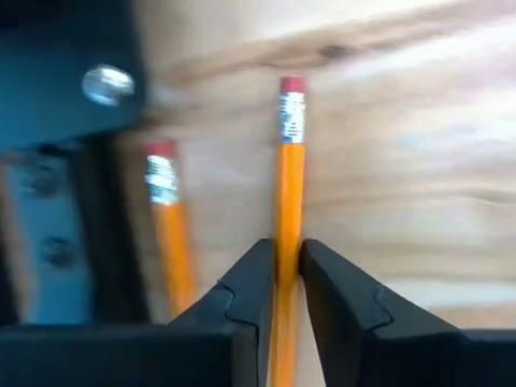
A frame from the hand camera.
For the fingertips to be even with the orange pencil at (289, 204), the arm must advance 0.3 inches.
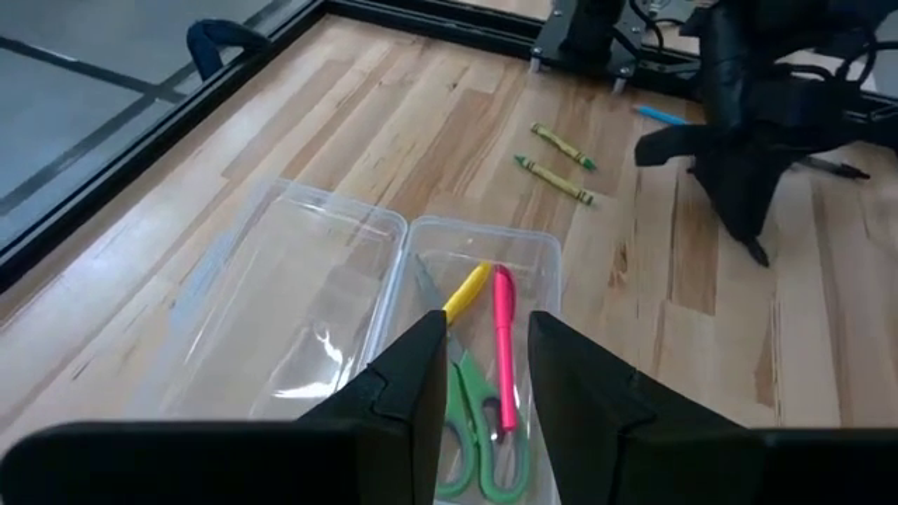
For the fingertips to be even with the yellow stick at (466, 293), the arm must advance 9.9 inches.
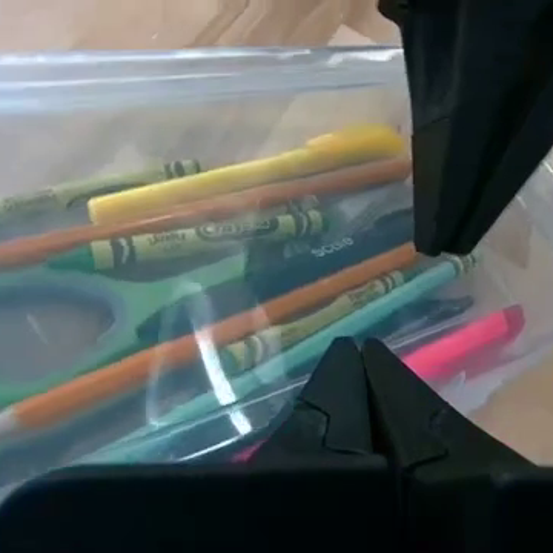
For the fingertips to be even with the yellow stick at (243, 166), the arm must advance 4.8 inches.
